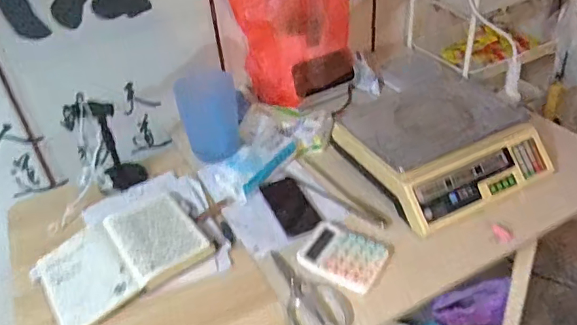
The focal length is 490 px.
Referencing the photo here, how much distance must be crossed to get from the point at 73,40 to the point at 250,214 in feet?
1.921

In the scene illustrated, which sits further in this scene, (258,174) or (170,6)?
(170,6)

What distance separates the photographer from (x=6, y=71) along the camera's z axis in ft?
3.533

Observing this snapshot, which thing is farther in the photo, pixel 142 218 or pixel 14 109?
pixel 14 109

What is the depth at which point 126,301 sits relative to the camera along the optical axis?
0.841 m

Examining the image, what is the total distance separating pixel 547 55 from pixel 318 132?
89.1cm

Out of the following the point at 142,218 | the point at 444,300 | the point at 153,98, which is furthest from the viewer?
the point at 444,300

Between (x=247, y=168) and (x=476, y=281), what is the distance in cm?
88.9

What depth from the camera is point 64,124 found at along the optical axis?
3.950ft

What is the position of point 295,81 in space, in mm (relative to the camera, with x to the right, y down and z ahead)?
(17, -204, 1229)

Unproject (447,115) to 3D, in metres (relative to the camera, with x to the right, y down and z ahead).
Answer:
(0.330, -0.097, 1.013)

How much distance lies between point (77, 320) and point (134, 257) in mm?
141

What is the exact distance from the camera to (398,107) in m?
1.063

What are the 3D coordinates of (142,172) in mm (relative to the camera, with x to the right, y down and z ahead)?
(-340, 22, 1133)

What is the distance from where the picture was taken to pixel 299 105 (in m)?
1.257

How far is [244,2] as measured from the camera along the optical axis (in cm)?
112.8

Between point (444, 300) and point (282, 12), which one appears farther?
point (444, 300)

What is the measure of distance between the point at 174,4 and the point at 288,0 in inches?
11.43

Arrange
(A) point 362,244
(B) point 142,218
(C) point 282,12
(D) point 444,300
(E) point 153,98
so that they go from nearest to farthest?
(A) point 362,244 → (B) point 142,218 → (C) point 282,12 → (E) point 153,98 → (D) point 444,300

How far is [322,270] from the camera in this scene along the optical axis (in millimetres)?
852

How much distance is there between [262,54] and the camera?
1.218m

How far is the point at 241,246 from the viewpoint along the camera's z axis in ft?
3.060

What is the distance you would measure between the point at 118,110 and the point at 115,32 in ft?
0.664
